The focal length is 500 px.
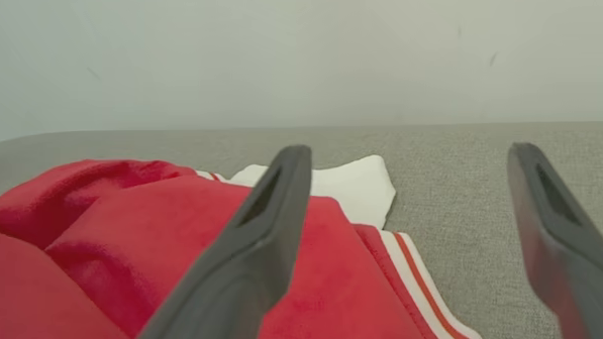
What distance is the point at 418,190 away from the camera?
1.031ft

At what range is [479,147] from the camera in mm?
347

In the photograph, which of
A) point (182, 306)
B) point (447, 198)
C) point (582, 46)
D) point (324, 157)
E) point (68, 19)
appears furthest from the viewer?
point (68, 19)

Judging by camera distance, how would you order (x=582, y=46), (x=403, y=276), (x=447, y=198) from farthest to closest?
(x=582, y=46) → (x=447, y=198) → (x=403, y=276)

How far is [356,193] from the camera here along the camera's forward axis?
317mm

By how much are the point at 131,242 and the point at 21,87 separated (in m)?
0.680

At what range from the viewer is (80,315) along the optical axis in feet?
0.808

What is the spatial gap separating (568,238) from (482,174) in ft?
0.810

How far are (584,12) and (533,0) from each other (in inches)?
1.97

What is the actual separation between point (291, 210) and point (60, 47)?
2.476ft

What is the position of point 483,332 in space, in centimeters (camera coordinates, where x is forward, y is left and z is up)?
(21.3, -7.8, -7.2)

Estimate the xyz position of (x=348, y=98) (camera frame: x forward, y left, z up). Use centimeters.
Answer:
(59.0, -5.5, 8.4)

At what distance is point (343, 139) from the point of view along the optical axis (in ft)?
1.368

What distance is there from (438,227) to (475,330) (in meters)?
0.072

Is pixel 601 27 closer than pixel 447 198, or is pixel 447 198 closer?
pixel 447 198

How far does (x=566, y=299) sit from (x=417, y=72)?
0.484 m

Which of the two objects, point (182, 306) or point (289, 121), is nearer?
point (182, 306)

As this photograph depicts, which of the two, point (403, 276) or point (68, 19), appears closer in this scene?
point (403, 276)

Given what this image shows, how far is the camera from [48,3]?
716mm

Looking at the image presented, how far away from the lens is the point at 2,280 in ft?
0.857

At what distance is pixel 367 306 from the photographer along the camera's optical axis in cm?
19.7

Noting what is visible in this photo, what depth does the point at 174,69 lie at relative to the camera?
68.4cm

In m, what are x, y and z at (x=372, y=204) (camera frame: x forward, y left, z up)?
(0.303, -0.043, -0.021)
